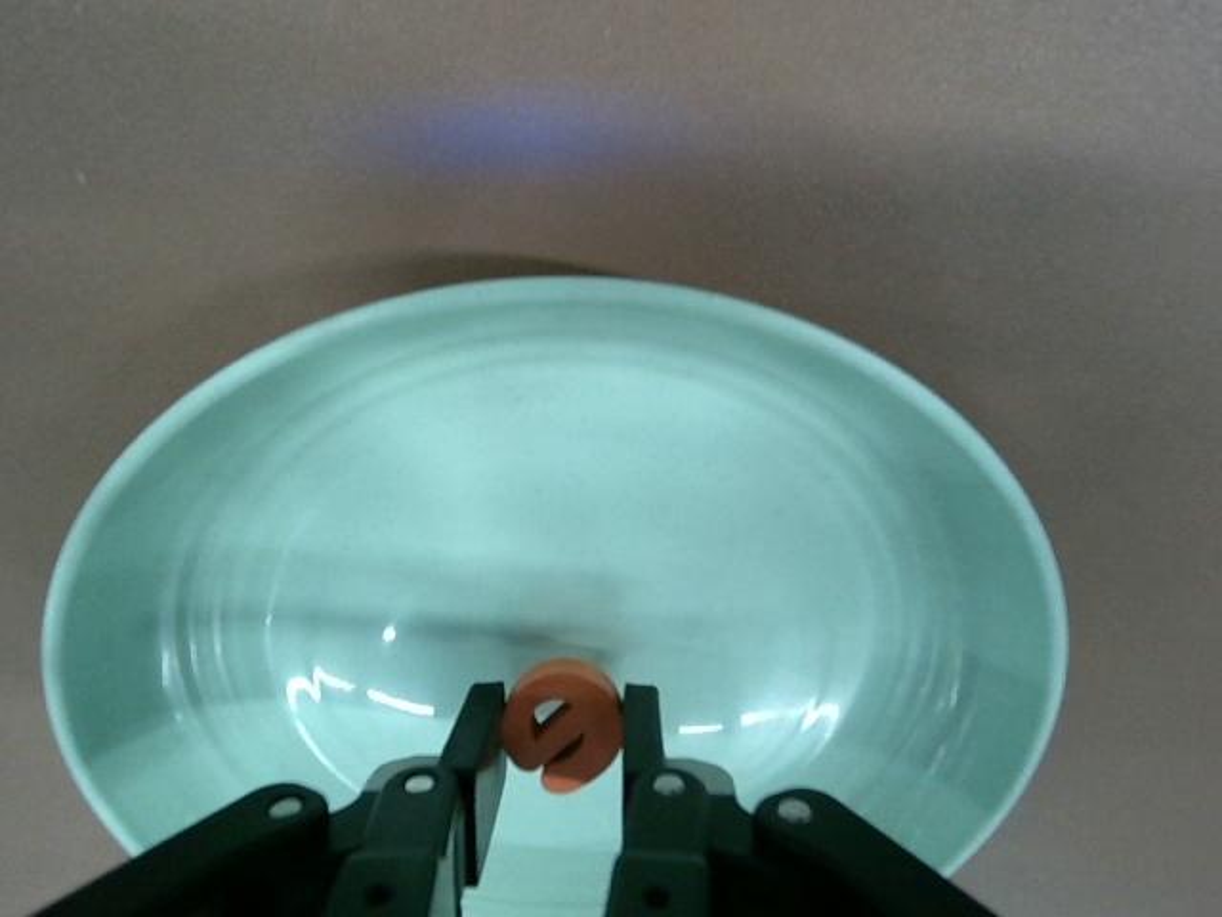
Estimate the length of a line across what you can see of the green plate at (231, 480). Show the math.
True span ≈ 17.2 cm
Edge pixels: (60, 556), (1060, 584)
Apparent span = sqrt((1060 - 60)^2 + (584 - 556)^2) = 1000 px
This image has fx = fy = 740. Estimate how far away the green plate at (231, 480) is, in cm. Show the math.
Distance = focal length * true span / apparent span = 740 * 17.2 / 1000 = 12.7 cm
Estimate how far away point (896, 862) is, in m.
0.098
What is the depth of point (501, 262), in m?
0.129
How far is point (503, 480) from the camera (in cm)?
14.3
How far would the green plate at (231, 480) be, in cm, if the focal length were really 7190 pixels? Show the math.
Distance = focal length * true span / apparent span = 7190 * 17.2 / 1000 = 123.7 cm
